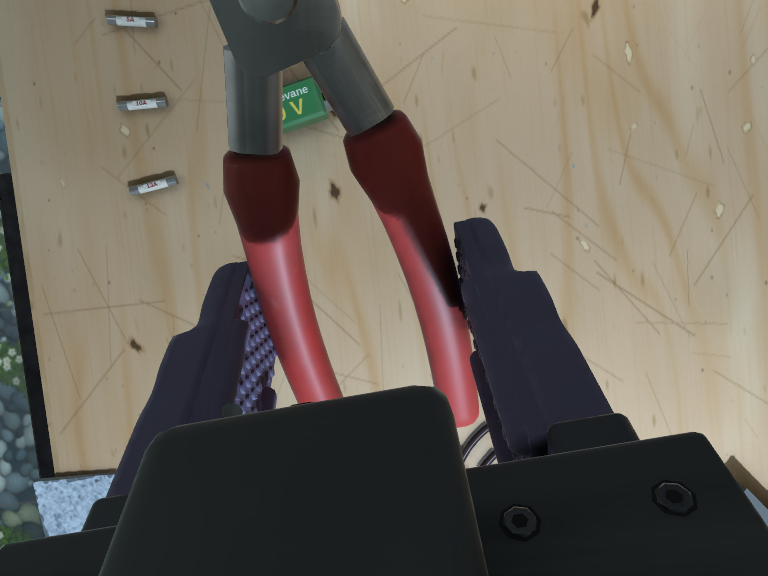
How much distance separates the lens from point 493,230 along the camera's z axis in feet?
0.462

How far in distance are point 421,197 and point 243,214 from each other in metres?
0.041

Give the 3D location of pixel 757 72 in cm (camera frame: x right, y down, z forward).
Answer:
(24.9, -14.4, 37.3)

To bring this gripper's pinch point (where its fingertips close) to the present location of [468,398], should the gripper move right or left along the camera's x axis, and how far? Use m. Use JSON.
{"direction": "right", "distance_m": 0.032}

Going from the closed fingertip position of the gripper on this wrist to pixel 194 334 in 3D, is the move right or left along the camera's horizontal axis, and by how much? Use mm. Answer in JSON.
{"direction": "left", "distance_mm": 36}

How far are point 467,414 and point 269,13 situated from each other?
12.2 centimetres

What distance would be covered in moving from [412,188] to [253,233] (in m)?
0.039

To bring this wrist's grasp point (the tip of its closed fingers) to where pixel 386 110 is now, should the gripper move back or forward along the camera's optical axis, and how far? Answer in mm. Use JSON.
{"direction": "back", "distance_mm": 37}

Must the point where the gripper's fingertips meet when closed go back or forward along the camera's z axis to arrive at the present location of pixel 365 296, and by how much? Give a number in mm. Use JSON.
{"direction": "forward", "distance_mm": 229}

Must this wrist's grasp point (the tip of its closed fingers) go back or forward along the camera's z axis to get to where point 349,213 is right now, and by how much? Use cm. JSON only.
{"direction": "forward", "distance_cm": 22.6}

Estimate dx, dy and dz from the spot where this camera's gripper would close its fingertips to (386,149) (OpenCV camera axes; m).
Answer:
(0.007, -0.029, -0.036)

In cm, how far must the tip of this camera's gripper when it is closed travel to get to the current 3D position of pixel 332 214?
23.3

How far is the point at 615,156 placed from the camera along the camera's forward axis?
0.378 metres

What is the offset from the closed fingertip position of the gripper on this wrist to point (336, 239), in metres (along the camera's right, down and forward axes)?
(-0.026, -0.032, 0.227)

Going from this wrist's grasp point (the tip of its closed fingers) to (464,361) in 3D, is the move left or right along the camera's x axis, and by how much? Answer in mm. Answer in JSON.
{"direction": "right", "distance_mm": 30}

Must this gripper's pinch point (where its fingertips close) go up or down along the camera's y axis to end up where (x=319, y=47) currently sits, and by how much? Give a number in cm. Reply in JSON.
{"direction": "up", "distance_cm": 4.6}

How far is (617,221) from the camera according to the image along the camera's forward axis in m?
0.380

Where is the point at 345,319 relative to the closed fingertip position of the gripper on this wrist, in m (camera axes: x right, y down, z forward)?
(-0.020, 0.023, 0.230)

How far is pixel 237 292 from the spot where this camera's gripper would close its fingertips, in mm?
36

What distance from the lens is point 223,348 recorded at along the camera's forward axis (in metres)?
0.120
